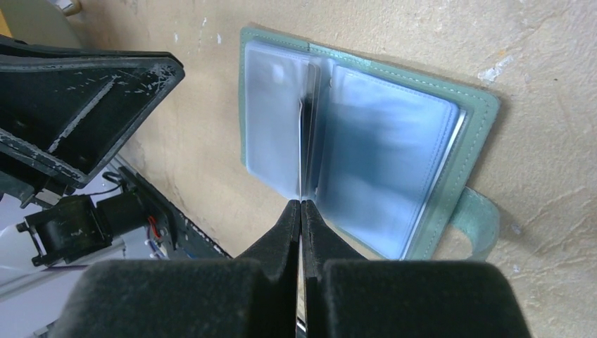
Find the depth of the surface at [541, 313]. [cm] 13 cm
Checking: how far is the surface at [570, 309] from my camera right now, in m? 0.12 m
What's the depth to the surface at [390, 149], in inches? 6 in
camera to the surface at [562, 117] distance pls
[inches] 4 in
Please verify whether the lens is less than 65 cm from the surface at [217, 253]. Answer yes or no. yes
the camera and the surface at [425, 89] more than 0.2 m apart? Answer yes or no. no
